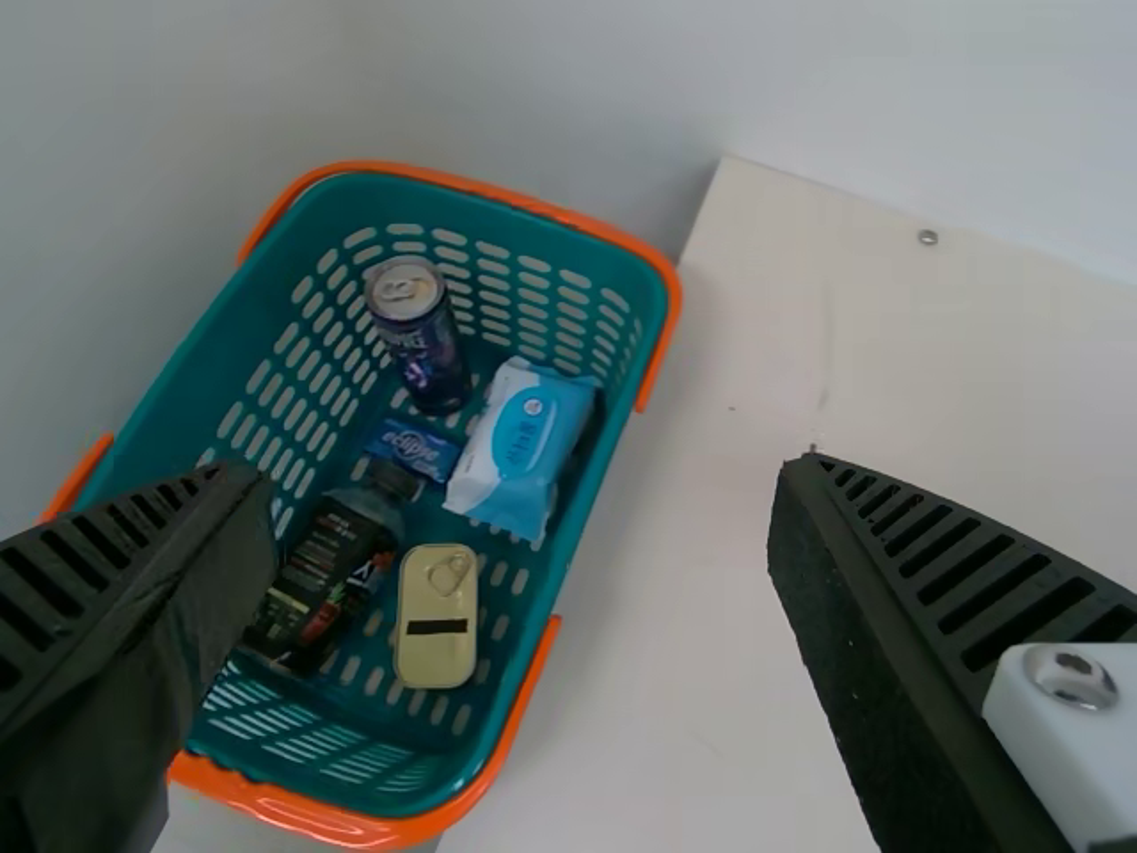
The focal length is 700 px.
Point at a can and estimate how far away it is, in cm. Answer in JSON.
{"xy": [421, 340], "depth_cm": 49.1}
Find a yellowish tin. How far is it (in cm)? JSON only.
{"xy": [439, 615], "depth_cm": 49.1}
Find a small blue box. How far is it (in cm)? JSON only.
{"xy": [418, 446], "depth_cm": 57.3}
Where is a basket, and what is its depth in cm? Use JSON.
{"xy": [613, 274], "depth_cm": 48.2}
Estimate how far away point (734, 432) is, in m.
0.457
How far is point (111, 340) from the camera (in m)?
0.528
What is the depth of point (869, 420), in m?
0.462
